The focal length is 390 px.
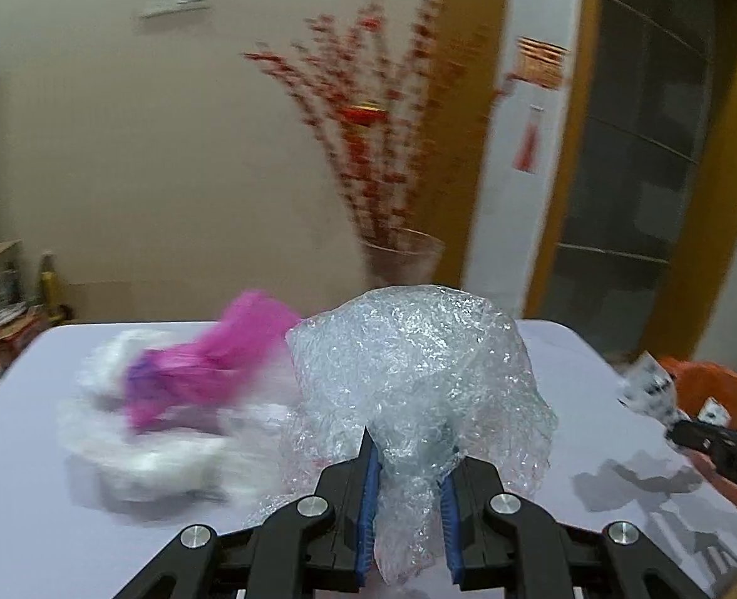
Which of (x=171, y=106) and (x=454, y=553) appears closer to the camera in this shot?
(x=454, y=553)

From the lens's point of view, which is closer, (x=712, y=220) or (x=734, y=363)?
(x=712, y=220)

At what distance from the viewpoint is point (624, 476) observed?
23.5cm

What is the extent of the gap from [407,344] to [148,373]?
0.185 m

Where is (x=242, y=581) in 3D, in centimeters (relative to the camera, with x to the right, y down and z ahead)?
(-2.8, 5.7, 6.1)

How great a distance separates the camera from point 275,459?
0.212 metres

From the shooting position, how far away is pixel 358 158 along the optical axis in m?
0.507

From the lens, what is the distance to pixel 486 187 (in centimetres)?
88.4

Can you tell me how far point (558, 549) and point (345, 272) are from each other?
90.4 centimetres

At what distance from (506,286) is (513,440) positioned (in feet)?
3.148

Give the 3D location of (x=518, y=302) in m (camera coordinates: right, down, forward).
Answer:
(0.426, 0.005, 1.042)

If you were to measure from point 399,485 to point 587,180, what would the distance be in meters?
1.444

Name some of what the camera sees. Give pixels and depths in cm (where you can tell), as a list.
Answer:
- bin (725, 391): 35.7 cm
- paw-print bag (650, 395): 20.4 cm
- lilac table (24, 529)

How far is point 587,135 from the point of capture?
112.4 centimetres

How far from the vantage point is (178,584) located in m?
0.049

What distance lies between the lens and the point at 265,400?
0.248 metres

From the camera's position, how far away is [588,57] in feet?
2.378

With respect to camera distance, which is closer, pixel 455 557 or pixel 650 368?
pixel 455 557
